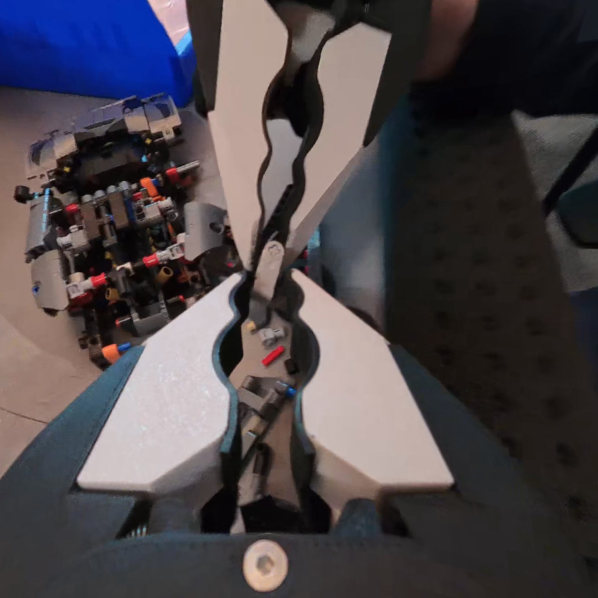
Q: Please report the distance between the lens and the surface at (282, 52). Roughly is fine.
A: 14 centimetres
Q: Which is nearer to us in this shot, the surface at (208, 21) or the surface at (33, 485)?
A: the surface at (33, 485)
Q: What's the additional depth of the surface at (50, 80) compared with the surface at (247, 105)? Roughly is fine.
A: 23 centimetres
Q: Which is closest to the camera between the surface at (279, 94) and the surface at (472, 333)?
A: the surface at (279, 94)
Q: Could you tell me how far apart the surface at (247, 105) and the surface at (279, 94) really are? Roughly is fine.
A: 4 centimetres
